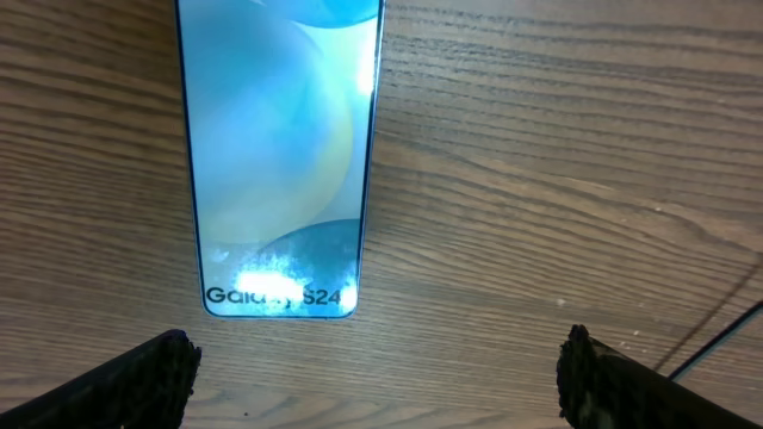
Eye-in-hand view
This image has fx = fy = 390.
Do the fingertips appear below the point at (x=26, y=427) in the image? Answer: No.
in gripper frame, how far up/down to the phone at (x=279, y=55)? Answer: Up by 0.062 m.
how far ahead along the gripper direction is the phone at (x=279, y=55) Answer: 0.087 m.
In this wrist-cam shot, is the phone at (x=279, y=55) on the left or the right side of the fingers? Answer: Left.
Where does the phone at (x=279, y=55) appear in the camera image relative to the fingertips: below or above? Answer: Above.
